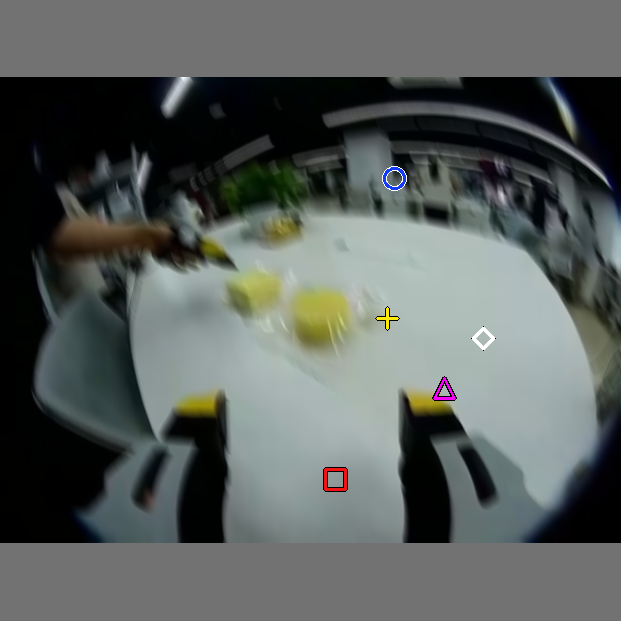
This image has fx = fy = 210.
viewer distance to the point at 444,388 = 0.17 m.
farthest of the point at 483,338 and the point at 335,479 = The point at 483,338.
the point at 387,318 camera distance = 0.28 m.
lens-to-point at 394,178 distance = 4.46 m.
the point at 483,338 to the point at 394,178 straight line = 5.87 m.
